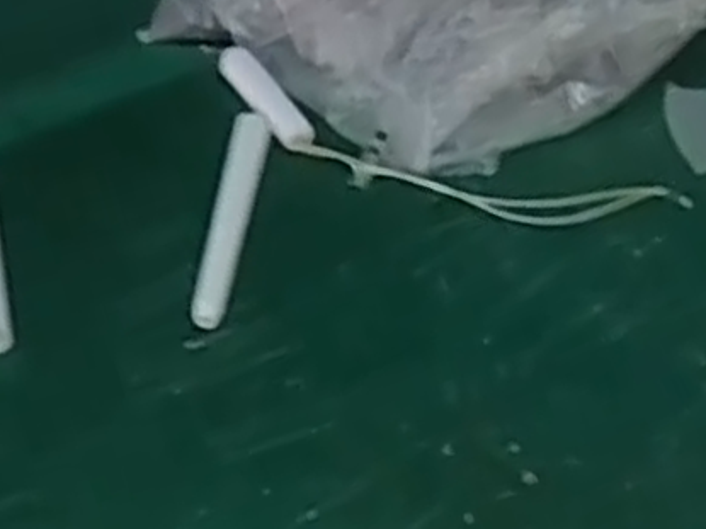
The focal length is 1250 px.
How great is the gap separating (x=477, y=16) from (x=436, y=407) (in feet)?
0.845

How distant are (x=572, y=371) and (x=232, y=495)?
160 millimetres

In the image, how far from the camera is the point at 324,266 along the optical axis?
0.622m

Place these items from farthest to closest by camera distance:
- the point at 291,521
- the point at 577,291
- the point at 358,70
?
the point at 358,70 > the point at 577,291 > the point at 291,521

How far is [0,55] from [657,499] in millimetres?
488

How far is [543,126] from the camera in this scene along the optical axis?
69.2 centimetres

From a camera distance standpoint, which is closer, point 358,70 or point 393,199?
point 393,199

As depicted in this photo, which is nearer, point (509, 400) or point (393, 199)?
point (509, 400)

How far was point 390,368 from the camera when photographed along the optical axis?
0.562 metres

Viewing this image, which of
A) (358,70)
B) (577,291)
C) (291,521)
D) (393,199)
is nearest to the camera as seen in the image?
(291,521)

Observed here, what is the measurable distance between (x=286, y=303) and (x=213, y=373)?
5.8 centimetres

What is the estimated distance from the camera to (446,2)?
0.720m

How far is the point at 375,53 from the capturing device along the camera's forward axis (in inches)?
28.53

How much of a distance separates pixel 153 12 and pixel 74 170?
0.167m

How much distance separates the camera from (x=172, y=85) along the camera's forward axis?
0.733 meters

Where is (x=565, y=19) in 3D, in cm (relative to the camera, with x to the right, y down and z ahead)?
(11.8, -13.5, 71.3)

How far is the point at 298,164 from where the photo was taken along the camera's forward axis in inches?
26.79

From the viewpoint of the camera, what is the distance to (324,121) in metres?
0.708

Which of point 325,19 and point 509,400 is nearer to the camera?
point 509,400

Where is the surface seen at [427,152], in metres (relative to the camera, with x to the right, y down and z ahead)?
(0.039, -0.058, 0.665)

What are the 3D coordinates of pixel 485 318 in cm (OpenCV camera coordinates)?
(6.2, 2.6, 58.5)

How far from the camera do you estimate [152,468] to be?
51.8 cm

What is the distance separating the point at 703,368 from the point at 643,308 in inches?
1.83
